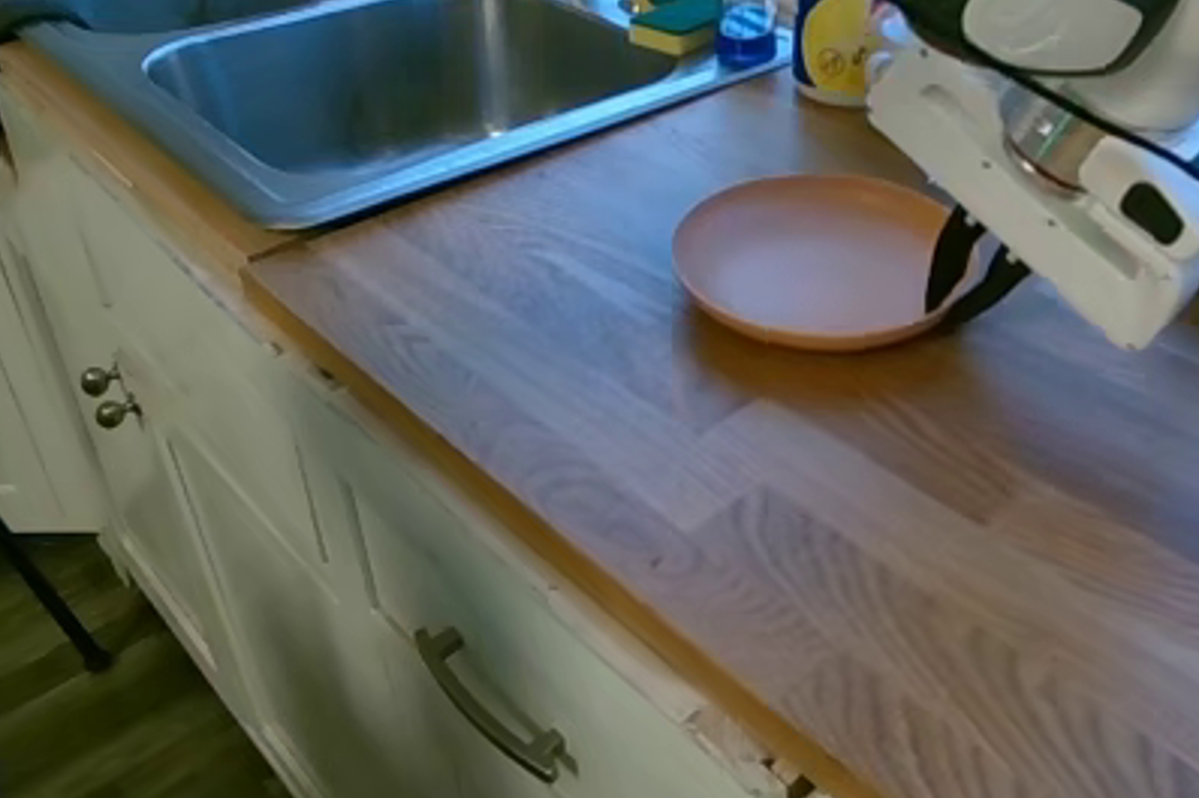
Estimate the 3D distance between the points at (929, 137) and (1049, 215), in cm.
7.7
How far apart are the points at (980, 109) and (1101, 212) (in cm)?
8.1
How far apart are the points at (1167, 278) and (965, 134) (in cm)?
12.5
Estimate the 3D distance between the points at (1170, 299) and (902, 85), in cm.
17.4
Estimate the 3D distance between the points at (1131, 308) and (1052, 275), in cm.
4.4
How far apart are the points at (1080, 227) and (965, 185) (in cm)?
6.6
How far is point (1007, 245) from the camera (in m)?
0.632
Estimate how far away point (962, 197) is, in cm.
62.9
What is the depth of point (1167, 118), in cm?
51.7
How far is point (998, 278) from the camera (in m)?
0.647
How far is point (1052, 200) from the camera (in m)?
0.592
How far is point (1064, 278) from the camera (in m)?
0.606
